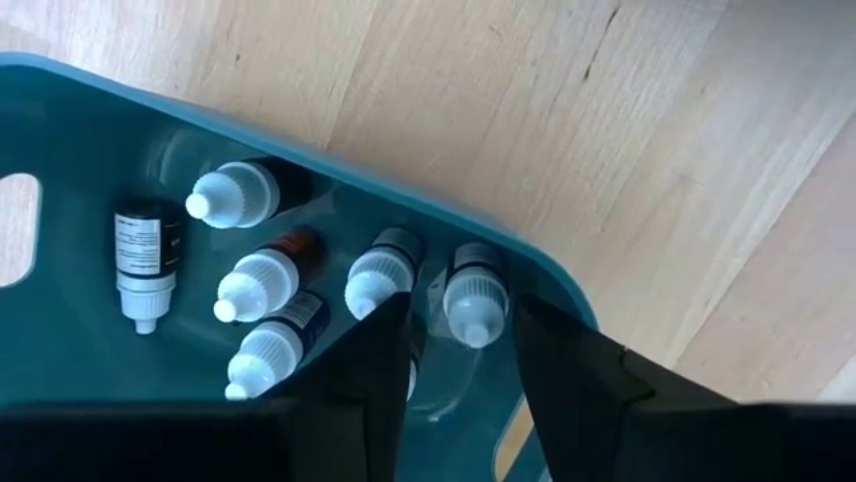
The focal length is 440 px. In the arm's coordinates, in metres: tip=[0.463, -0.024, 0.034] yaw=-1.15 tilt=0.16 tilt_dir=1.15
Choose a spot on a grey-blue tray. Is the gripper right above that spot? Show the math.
Grey-blue tray: pixel (80, 99)
Where the gripper would land: (468, 313)
Offset right in the picture ≈ -0.098 m
Offset up in the picture ≈ 0.053 m
Picture right, in the arm's axes = (cos(yaw), sin(yaw)) = (cos(-1.15), sin(-1.15)) = (0.408, -0.913)
Picture up, in the arm's axes = (-sin(yaw), cos(yaw)) = (0.913, 0.408)
Move = offset right * picture right + offset up * picture up = -0.098 * (0.408, -0.913) + 0.053 * (0.913, 0.408) = (0.008, 0.111) m
Goal = tip + move = (0.463, -0.024) + (0.008, 0.111) = (0.471, 0.087) m
Distance to move = sqrt(0.008^2 + 0.111^2) = 0.111 m
Lined up (within 0.02 m)? 0.111 >= 0.02, so no
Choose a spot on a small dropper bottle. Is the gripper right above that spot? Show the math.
Small dropper bottle: pixel (476, 297)
Where the gripper would land: (468, 313)
Offset right in the picture ≈ 0.002 m
Offset up in the picture ≈ 0.006 m
Picture right, in the arm's axes = (cos(yaw), sin(yaw)) = (cos(-1.15), sin(-1.15)) = (0.408, -0.913)
Picture up, in the arm's axes = (-sin(yaw), cos(yaw)) = (0.913, 0.408)
Move = offset right * picture right + offset up * picture up = 0.002 * (0.408, -0.913) + 0.006 * (0.913, 0.408) = (0.006, 0.001) m
Goal = tip + move = (0.463, -0.024) + (0.006, 0.001) = (0.469, -0.023) m
Distance to move = sqrt(0.006^2 + 0.001^2) = 0.006 m
Lined up (within 0.02 m)? 0.006 < 0.02, so yes
